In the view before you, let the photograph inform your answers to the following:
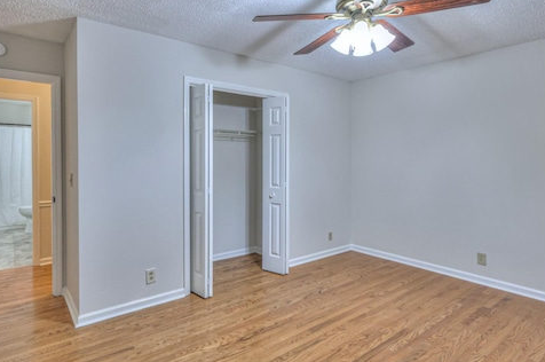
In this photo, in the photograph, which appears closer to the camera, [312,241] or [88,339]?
[88,339]

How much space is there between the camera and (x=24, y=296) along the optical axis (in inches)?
127

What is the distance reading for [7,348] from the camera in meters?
2.35

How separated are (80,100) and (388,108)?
3591 millimetres

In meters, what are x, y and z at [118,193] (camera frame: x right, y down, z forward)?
(-1.33, 0.10, 2.81)

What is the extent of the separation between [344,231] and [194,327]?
108 inches

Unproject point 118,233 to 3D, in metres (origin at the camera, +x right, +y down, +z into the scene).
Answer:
(-1.33, 0.44, 2.82)

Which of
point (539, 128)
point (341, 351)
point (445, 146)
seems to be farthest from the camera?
point (445, 146)

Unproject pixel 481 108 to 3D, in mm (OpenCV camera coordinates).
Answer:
(2247, -788, 3511)

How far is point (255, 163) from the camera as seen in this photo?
15.6ft

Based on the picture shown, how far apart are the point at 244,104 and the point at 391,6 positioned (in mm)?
2875

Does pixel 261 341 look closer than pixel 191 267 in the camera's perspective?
Yes

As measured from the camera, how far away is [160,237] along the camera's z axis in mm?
3072

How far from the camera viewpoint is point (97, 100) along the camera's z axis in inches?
105

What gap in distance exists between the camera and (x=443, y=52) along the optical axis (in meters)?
3.45

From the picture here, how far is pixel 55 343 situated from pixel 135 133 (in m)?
1.70

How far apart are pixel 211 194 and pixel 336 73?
2.41 meters

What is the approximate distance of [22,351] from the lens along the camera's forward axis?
232 centimetres

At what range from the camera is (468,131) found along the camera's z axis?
3622mm

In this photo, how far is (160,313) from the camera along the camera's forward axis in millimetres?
2894

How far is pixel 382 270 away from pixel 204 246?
2.19m

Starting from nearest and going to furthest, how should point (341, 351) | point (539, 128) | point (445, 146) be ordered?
point (341, 351), point (539, 128), point (445, 146)

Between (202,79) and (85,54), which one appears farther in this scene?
(202,79)
